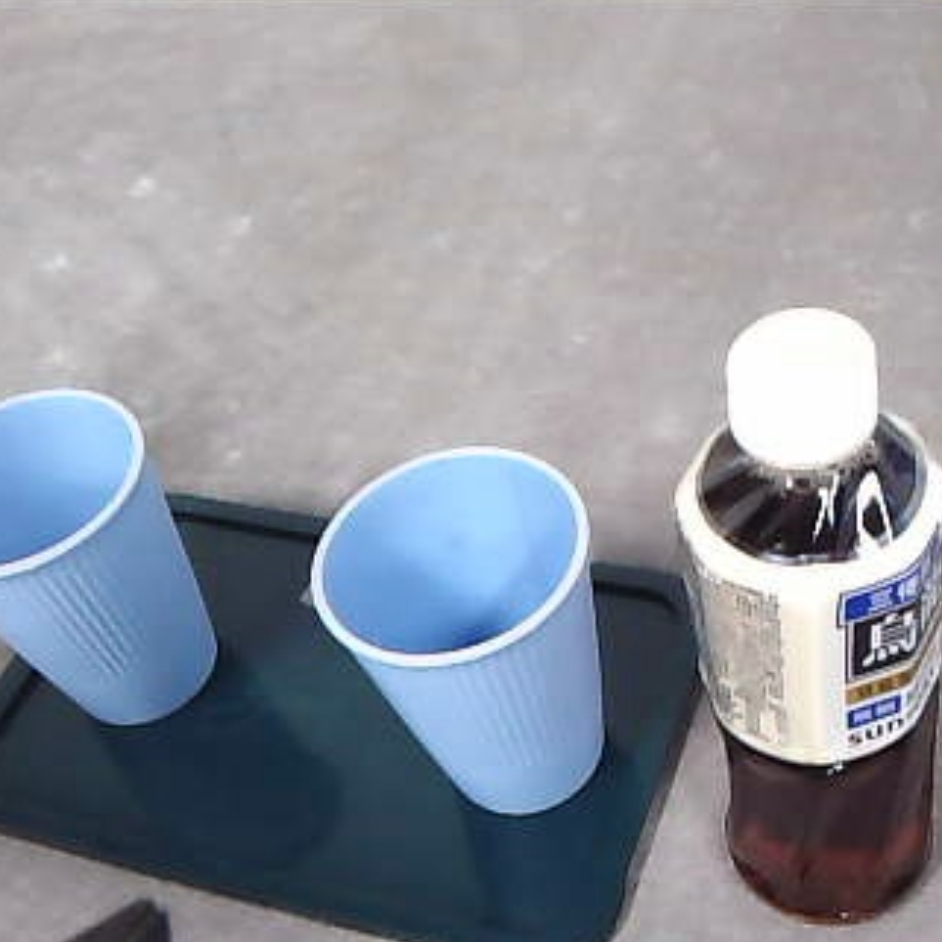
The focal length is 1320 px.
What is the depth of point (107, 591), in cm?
43.8
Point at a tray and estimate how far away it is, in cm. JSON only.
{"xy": [283, 793], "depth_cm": 47.1}
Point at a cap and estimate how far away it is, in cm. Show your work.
Pixel: (802, 362)
Opposite edges: (801, 309), (801, 468)
Size in pixels = 468 − 309 = 159 px
Actual size ≈ 3.3 cm
Distance = focal length × actual size ÷ size in pixels = 1320 × 3.3 ÷ 159 = 27.4 cm
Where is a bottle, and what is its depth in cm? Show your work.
Pixel: (817, 500)
Opposite edges: (694, 614), (940, 614)
Size in pixels = 940 − 694 = 246 px
Actual size ≈ 5.7 cm
Distance = focal length × actual size ÷ size in pixels = 1320 × 5.7 ÷ 246 = 30.6 cm
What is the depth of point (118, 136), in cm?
75.8
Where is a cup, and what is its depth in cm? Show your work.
Pixel: (33, 509)
Opposite edges: (4, 637), (153, 467)
Size in pixels = √((153 − 4)² + (637 − 467)²) = 226 px
Actual size ≈ 7.5 cm
Distance = focal length × actual size ÷ size in pixels = 1320 × 7.5 ÷ 226 = 43.8 cm
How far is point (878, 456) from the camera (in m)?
0.28
